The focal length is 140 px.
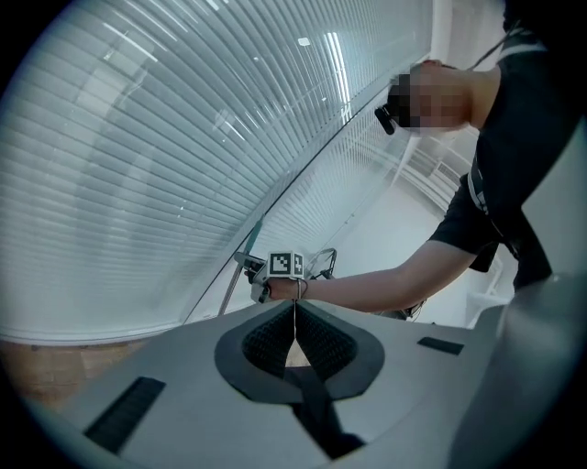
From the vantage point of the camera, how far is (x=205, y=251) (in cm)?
38.9

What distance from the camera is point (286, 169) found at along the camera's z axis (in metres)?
0.38

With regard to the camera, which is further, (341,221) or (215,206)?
(341,221)

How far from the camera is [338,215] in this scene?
1055 mm

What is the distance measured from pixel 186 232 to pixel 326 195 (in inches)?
23.69

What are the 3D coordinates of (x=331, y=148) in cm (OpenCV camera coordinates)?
(12.7, -28.6, 41.7)

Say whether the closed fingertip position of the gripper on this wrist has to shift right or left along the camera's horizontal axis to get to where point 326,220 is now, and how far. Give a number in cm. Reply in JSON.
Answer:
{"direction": "right", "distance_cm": 21.8}

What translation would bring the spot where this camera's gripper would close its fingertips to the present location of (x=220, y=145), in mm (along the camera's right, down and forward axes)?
(-149, -223, 112)

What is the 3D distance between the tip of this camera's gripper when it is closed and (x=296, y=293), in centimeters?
23.6

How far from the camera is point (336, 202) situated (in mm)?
829

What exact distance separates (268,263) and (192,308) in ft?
1.69

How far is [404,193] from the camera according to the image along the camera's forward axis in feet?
6.88

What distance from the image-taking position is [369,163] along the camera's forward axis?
754 millimetres

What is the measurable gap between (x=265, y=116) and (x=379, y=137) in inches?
28.54

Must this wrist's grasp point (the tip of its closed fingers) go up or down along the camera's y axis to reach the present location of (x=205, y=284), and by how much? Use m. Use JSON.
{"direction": "down", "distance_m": 0.150}

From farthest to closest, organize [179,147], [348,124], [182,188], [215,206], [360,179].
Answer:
1. [360,179]
2. [348,124]
3. [215,206]
4. [182,188]
5. [179,147]

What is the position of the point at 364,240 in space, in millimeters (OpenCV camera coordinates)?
(1214, 123, 2231)

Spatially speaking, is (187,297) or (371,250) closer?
(187,297)

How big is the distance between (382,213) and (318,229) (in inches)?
74.08

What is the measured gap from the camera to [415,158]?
1.87 metres

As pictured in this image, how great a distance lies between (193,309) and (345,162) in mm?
961

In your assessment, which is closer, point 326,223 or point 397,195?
point 326,223

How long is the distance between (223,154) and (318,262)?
6.037 feet

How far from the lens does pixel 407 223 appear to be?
205.9 centimetres

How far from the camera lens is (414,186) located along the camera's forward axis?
2055 millimetres

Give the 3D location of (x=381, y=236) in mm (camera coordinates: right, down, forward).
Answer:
(1506, 60, 2169)

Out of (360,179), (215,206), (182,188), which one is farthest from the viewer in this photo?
(360,179)
